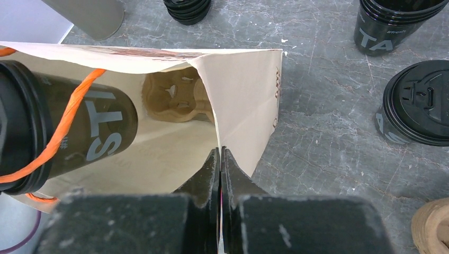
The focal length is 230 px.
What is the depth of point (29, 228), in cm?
45.2
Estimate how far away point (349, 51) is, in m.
0.36
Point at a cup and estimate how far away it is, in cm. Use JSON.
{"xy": [35, 92], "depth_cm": 13.3}
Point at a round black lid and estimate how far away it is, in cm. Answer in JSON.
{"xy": [421, 87], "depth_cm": 22.6}
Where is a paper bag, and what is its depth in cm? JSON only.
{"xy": [164, 156], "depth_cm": 26.8}
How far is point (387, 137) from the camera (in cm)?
28.8
